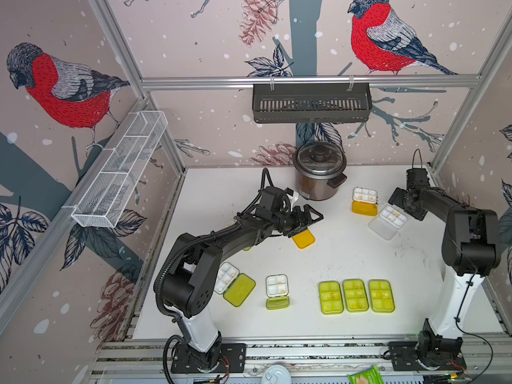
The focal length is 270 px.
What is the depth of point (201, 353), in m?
0.63
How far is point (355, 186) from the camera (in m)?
1.16
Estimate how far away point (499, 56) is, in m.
0.86
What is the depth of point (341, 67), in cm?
94.7
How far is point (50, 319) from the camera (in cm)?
61.7
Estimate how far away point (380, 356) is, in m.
0.76
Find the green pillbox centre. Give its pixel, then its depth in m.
(330, 292), 0.854 m
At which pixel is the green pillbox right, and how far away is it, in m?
(381, 294), 0.856 m
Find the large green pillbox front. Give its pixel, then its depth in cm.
(355, 296), 85.2 cm
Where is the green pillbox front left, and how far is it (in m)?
(236, 287), 0.878 m
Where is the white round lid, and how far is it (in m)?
(276, 381), 0.668 m
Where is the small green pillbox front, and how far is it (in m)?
(277, 285), 0.876 m
